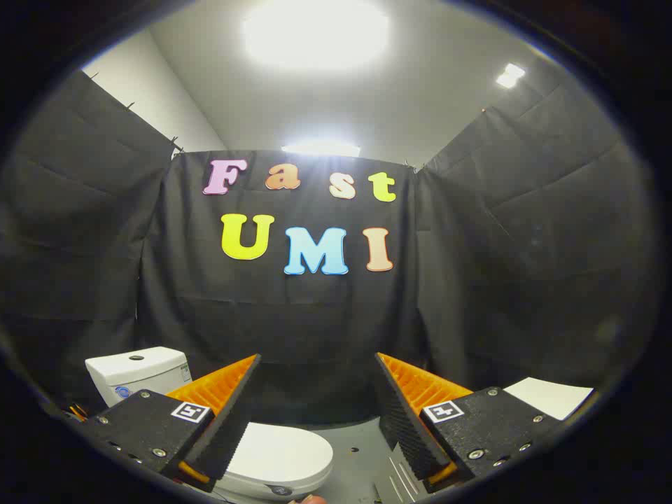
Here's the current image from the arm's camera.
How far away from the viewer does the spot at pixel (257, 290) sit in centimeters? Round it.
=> 116 centimeters.
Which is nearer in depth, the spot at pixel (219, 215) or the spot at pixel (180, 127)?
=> The spot at pixel (219, 215).
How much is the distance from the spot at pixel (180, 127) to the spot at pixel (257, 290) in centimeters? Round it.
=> 194 centimeters.
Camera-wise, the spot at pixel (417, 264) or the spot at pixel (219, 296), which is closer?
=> The spot at pixel (219, 296).
